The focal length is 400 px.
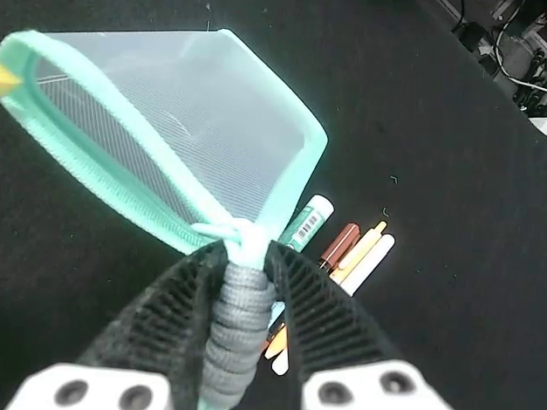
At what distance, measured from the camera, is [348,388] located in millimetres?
75

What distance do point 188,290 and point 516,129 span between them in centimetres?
41.6

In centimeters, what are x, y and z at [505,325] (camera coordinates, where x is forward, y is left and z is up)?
(34.8, -20.1, -10.5)

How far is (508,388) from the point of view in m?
0.34

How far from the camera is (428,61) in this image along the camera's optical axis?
0.39 meters

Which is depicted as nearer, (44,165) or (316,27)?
(44,165)

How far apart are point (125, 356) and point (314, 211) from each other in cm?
23.2

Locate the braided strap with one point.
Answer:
(240, 312)

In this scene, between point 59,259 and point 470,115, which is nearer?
point 59,259

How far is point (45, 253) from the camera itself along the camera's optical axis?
10.48 inches

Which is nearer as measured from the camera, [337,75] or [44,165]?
[44,165]

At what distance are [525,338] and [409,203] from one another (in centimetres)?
15.5

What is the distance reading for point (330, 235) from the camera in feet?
1.06

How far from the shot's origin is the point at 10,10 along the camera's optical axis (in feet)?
0.97

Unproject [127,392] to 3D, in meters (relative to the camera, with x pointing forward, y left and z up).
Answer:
(0.072, 0.026, -0.034)

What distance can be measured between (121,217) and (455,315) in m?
0.28

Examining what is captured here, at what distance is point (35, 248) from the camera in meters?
0.27

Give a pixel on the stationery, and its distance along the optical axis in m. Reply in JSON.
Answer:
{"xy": [354, 253], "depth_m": 0.312}

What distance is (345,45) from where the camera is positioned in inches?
14.59
